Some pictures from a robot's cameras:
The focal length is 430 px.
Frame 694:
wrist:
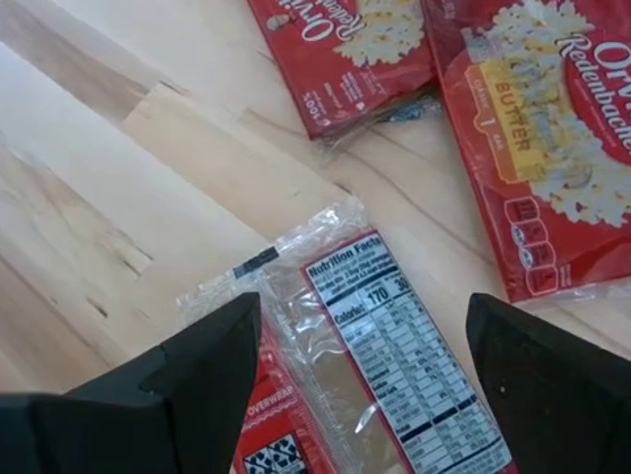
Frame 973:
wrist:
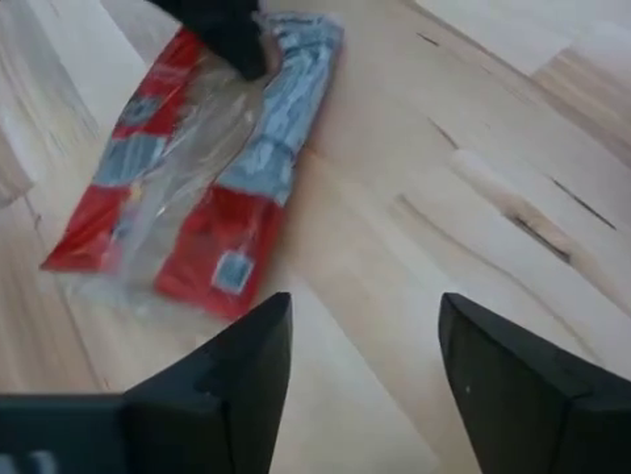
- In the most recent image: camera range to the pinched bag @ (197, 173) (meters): 0.185
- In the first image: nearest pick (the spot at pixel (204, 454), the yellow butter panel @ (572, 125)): spot at pixel (204, 454)
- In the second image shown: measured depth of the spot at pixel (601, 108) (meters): 0.165
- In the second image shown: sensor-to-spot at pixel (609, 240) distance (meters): 0.145
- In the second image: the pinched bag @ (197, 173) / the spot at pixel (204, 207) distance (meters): 0.019
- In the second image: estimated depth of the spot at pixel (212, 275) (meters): 0.166
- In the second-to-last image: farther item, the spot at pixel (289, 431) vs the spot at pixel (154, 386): spot at pixel (289, 431)
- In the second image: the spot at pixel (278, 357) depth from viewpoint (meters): 0.086
